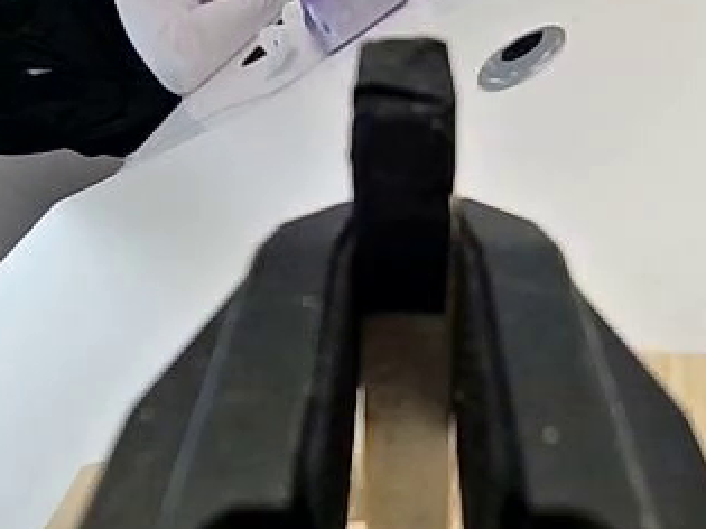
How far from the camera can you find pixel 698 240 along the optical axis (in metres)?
0.214

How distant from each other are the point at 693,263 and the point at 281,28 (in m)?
0.660

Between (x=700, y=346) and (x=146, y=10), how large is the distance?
99.6 cm

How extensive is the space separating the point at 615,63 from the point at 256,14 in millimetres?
787

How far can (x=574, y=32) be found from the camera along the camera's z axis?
0.373 m

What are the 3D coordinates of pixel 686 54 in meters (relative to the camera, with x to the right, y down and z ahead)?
(0.148, -0.093, 0.289)

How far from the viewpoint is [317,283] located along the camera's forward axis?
7.9cm

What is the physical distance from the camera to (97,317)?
0.525 metres

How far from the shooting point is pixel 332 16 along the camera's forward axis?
2.158 feet

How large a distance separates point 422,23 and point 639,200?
1.191ft

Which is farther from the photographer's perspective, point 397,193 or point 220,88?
point 220,88

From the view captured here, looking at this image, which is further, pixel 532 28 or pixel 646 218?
pixel 532 28

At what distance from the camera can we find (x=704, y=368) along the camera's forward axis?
0.575 feet

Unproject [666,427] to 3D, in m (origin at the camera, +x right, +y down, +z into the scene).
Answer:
(0.028, 0.015, 0.062)

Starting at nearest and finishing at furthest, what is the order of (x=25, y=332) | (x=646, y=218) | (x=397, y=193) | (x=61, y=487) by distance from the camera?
(x=397, y=193) < (x=646, y=218) < (x=61, y=487) < (x=25, y=332)

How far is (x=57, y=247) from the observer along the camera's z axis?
769 mm

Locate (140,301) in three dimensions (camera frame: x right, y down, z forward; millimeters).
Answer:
(-150, 25, 493)

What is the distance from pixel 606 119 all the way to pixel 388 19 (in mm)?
393

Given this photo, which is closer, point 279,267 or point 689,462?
point 689,462

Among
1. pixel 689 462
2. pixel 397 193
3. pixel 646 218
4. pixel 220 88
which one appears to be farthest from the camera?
pixel 220 88

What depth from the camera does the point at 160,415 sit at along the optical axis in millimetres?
68

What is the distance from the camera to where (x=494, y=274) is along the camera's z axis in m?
0.078

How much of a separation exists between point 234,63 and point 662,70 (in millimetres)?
754
